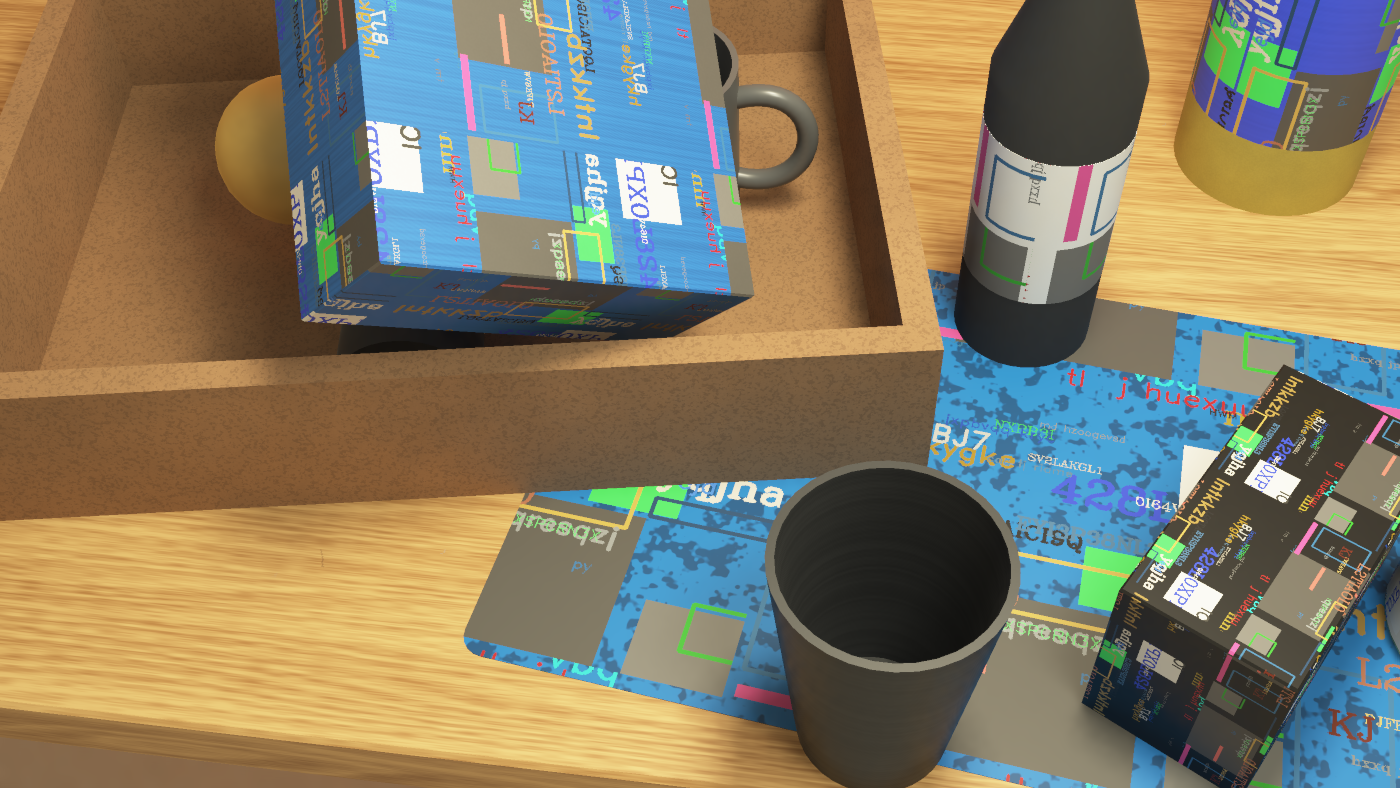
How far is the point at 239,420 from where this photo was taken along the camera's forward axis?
0.576m

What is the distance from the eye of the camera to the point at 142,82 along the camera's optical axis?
0.801 meters

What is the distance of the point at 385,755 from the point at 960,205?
37.6 cm

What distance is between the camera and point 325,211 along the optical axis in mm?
510

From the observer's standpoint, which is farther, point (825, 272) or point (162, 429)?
point (825, 272)

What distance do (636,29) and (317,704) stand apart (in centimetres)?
28.2

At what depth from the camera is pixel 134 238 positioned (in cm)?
72.3

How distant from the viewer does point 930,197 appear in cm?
73.2

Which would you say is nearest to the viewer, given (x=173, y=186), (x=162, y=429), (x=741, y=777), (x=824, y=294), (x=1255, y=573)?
(x=1255, y=573)

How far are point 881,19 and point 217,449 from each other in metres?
0.441

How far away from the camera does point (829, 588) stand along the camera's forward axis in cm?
52.6

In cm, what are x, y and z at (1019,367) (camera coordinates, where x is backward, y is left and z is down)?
(-65.7, -14.1, -1.2)

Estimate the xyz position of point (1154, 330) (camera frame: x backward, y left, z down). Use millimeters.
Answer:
(-670, -204, -28)

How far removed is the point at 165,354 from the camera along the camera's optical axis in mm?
672

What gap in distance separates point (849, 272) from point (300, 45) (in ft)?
0.904

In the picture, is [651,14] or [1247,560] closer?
[1247,560]

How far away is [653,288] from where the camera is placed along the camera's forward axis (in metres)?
0.544
